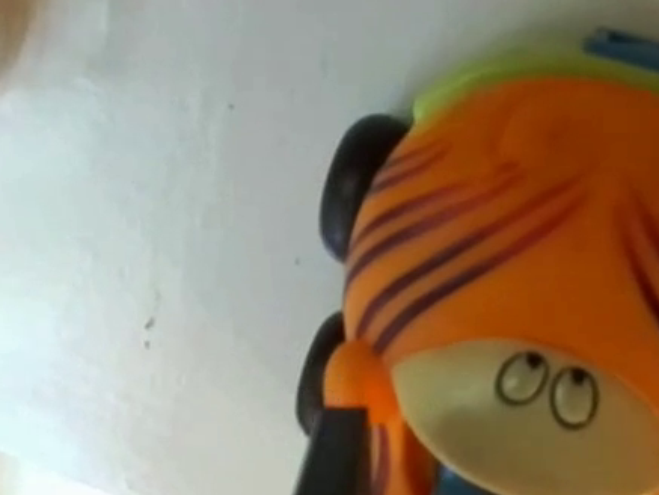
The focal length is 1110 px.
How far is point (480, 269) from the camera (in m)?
0.17
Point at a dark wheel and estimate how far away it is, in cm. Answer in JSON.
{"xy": [374, 136], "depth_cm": 20.0}
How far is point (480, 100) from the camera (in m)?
0.18
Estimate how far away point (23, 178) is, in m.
0.24
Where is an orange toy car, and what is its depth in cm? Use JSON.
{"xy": [588, 325], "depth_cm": 16.7}
